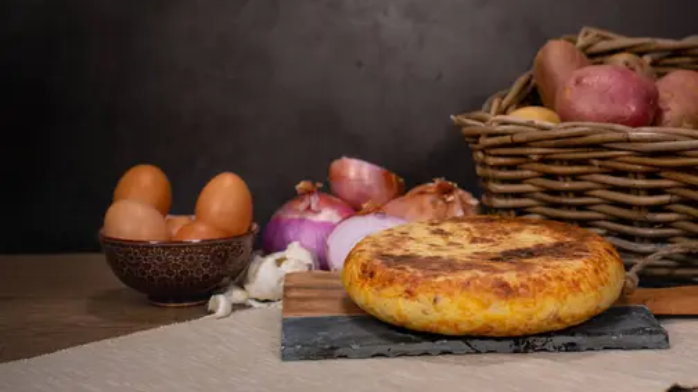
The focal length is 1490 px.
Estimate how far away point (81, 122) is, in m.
1.522
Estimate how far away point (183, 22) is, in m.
1.534
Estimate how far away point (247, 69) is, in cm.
154.7
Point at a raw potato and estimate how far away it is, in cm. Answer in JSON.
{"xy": [608, 97], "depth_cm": 128.6}
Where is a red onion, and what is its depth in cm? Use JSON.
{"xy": [432, 202], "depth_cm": 141.3}
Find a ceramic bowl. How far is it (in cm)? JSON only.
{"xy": [179, 266], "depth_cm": 125.1}
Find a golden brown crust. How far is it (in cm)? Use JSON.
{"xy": [484, 274], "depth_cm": 109.1}
